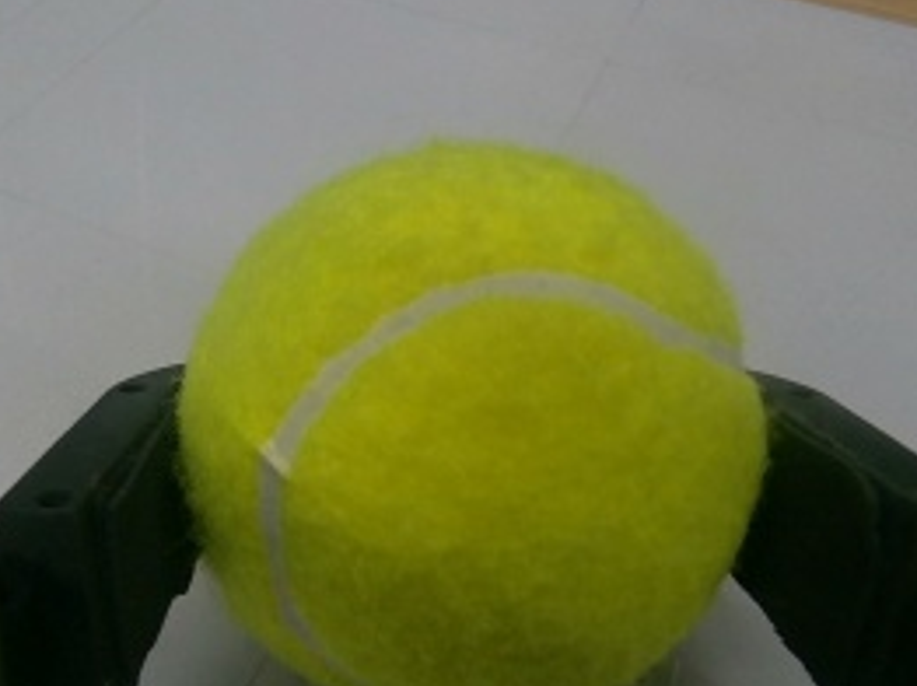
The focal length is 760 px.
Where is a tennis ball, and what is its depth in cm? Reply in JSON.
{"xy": [474, 428], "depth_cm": 6.2}
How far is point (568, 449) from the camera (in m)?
0.063
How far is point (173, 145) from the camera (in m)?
0.173
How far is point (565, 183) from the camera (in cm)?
6.8
